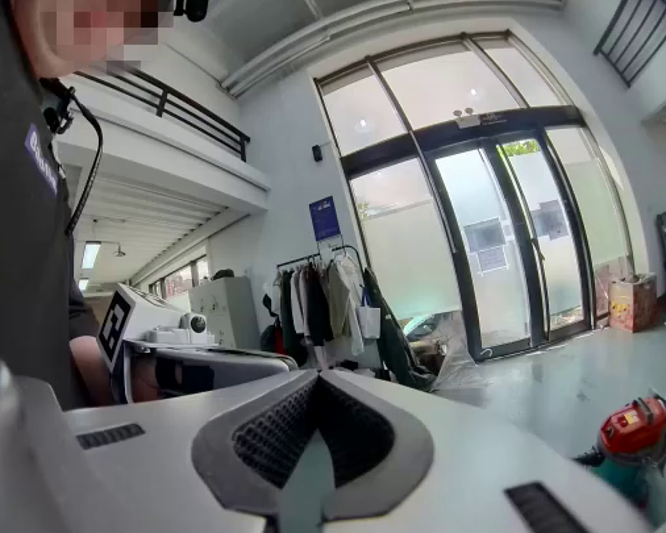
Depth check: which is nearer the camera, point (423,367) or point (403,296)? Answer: Pretty sure it's point (423,367).
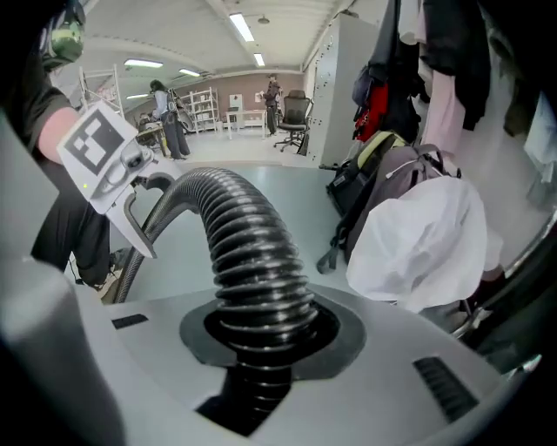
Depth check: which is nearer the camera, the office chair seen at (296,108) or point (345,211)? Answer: Pretty sure it's point (345,211).
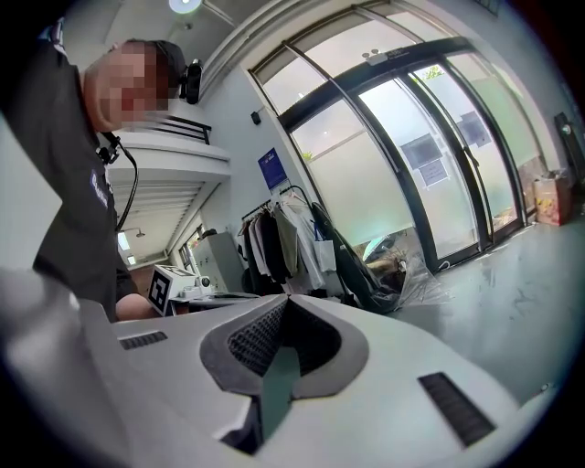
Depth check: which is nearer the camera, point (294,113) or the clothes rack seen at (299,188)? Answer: Pretty sure it's the clothes rack seen at (299,188).
